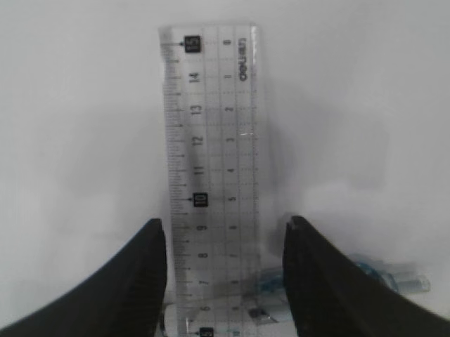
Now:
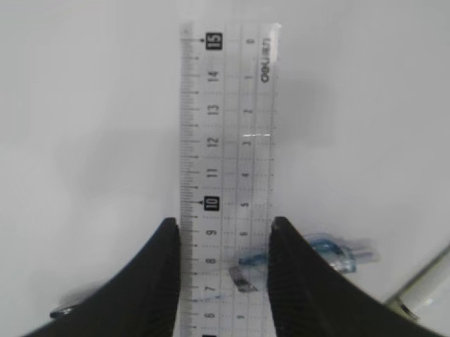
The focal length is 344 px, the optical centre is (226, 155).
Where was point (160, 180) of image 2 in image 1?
[160, 187]
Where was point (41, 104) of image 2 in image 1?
[13, 92]
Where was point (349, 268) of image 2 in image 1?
hidden
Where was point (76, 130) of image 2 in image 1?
[57, 125]
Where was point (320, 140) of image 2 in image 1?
[361, 141]
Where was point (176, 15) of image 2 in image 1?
out of view
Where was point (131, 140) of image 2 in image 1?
[123, 138]
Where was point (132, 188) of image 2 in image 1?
[126, 196]
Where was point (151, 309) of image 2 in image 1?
on the gripper
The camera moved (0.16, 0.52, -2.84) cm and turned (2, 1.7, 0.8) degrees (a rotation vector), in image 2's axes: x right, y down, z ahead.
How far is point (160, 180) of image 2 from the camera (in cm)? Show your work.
Same point in image 1: (160, 187)
Lens distortion: small
With the camera's turn undone = (160, 187) rotated by (-2, -1.7, -0.8) degrees = (150, 200)
Parallax in y = 200 - 180 = 20 px
Pixels from centre = 200 - 155 = 45 px
Depth = (focal length * move down - pixels from centre * move ahead) / parallax = (344 * 0.52 - 45 * (-2.84)) / 20 = (178.88 - (-127.8)) / 20 = 306.68 / 20 = 15.3 cm
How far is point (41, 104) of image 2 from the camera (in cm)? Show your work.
Same point in image 1: (13, 92)
Lens distortion: small
With the camera's turn undone = (13, 92) rotated by (-2, -1.7, -0.8) degrees = (-1, 106)
Parallax in x = -1 - 41 = -42 px
Pixels from centre = -1 - 226 = -227 px
Depth = (focal length * move right - pixels from centre * move ahead) / parallax = (344 * 0.16 - (-227) * (-2.84)) / (-42) = (55.04 - 644.68) / (-42) = -589.64 / (-42) = 14.0 cm
